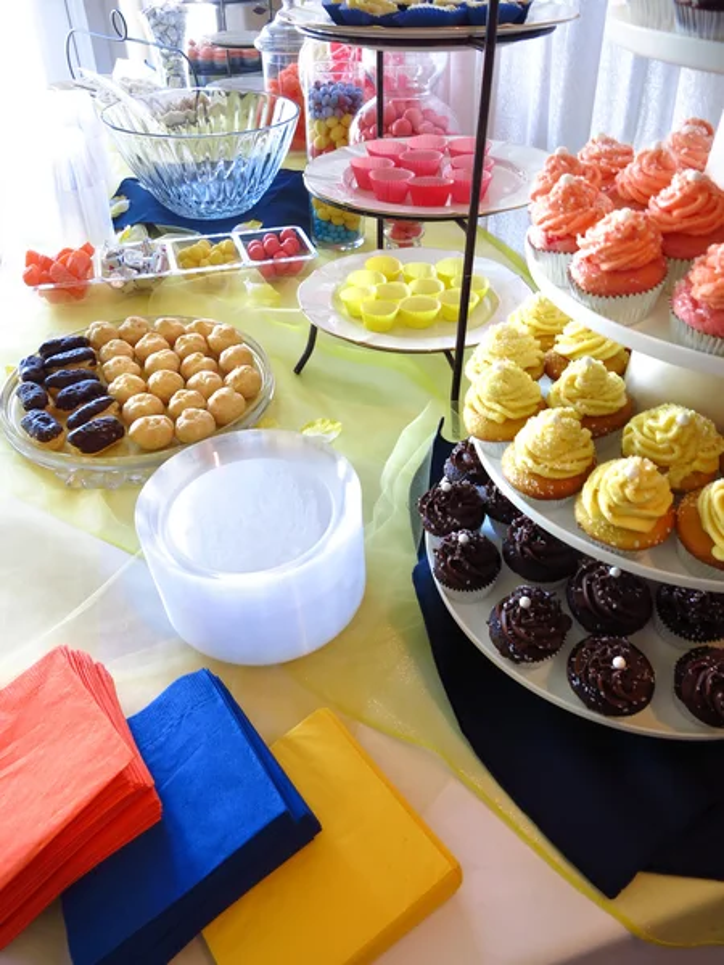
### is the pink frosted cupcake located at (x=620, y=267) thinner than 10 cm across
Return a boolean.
true

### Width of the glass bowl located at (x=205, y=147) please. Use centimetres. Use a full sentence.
The glass bowl located at (x=205, y=147) has a width of 25 cm.

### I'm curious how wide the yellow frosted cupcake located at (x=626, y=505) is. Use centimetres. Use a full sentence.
The true width of the yellow frosted cupcake located at (x=626, y=505) is 7 cm.

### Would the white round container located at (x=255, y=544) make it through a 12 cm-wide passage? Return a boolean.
false

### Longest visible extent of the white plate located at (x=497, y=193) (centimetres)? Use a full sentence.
Measured along its longest side, the white plate located at (x=497, y=193) is about 25 cm.

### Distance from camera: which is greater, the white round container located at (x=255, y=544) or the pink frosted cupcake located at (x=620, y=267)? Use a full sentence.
Of the white round container located at (x=255, y=544) and the pink frosted cupcake located at (x=620, y=267), the one sitting further away is the white round container.

